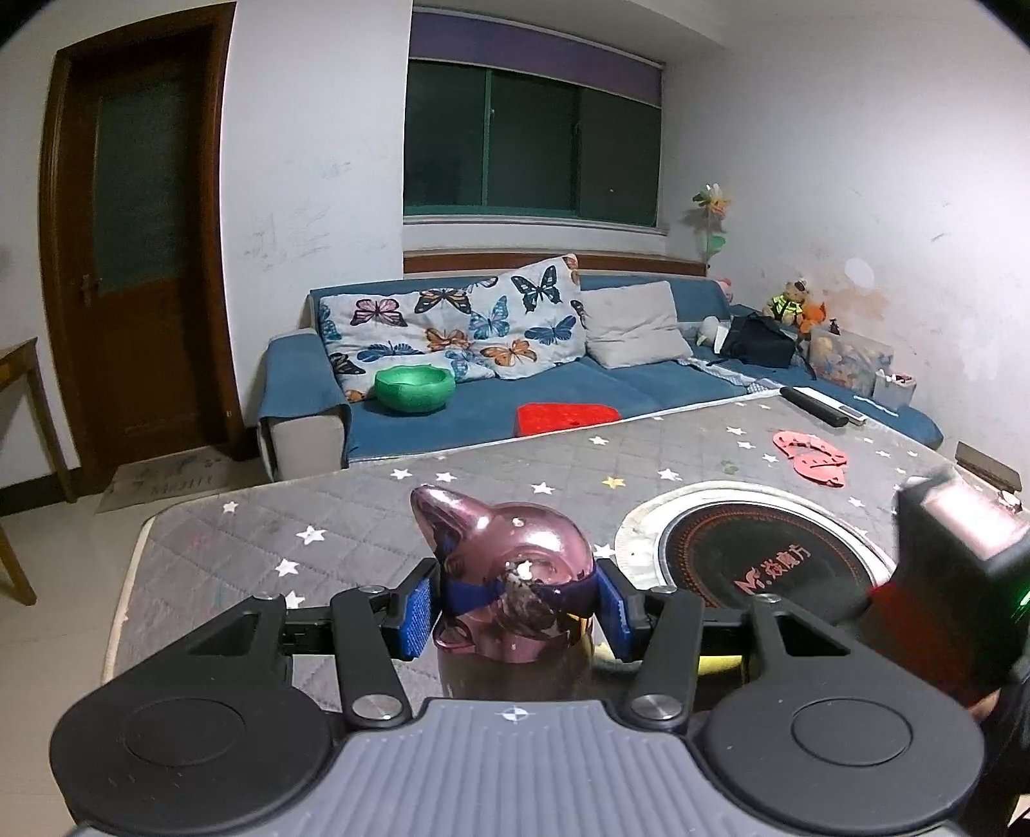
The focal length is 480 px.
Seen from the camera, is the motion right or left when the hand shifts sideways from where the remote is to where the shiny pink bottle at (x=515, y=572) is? Left
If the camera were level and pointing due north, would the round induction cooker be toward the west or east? East
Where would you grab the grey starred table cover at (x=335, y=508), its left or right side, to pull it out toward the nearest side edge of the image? Left
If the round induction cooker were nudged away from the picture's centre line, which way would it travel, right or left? Right
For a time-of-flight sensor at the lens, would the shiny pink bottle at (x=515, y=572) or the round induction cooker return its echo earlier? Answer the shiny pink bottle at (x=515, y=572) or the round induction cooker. The shiny pink bottle
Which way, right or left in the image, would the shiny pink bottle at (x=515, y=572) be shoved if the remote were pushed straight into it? Left
